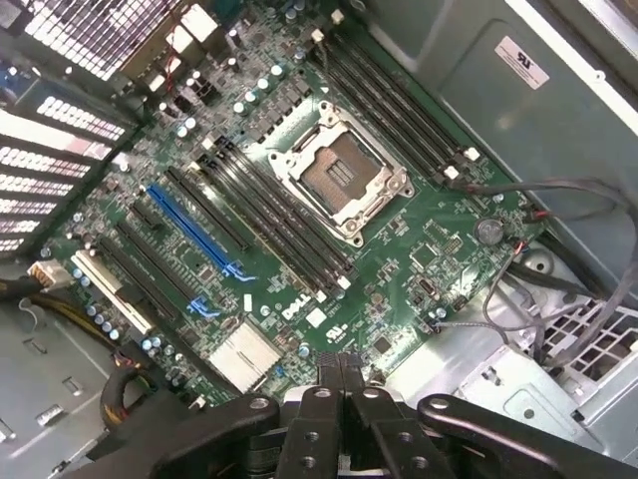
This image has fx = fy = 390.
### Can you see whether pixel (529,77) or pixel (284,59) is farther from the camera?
Pixel (284,59)

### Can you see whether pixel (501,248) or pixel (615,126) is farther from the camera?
Pixel (501,248)

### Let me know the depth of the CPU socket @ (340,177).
12.2 inches

